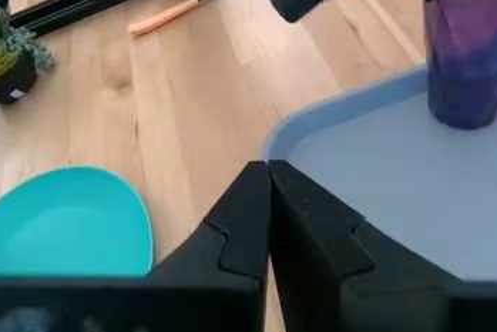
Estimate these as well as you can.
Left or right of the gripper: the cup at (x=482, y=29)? Right
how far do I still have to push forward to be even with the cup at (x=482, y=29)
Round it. 23 centimetres
